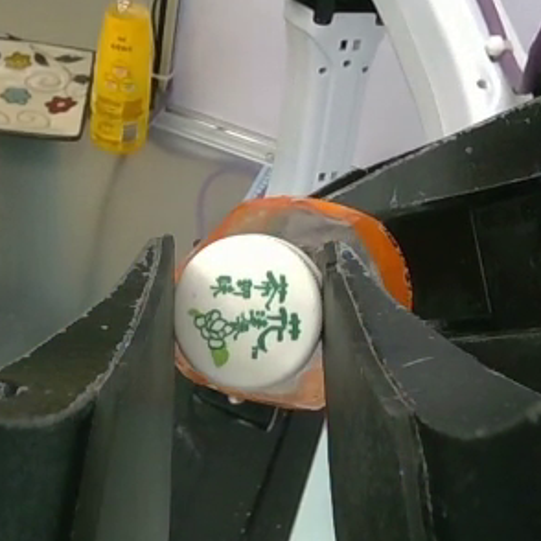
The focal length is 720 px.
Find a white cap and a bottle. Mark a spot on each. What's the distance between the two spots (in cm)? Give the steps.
White cap: pixel (249, 289), depth ≈ 11.0 cm
Bottle: pixel (118, 124), depth ≈ 84.7 cm
Gap across the image ≈ 18.0 cm
Depth gap = 84.7 - 11.0 = 73.7 cm
Distance = √(gap across the image² + depth gap²) = √(18.0² + 73.7²) = 75.9 cm
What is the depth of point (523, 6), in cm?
75.8
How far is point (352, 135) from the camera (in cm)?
55.6
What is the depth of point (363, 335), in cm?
9.4
